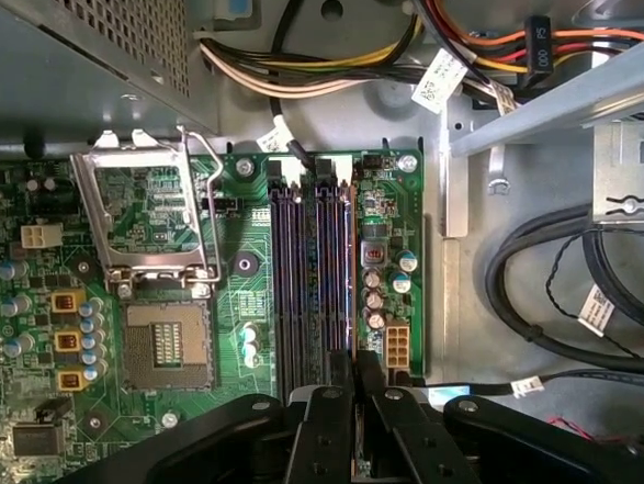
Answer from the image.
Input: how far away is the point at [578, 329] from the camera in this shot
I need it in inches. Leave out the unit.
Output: 8.2
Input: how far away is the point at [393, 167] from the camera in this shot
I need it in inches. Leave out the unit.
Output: 7.6
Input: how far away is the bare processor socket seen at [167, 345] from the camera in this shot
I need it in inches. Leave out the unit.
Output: 7.9
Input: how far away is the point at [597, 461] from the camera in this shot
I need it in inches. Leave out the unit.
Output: 3.3
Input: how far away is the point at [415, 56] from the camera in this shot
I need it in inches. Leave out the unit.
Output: 7.5
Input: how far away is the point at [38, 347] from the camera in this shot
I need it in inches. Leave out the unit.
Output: 8.0
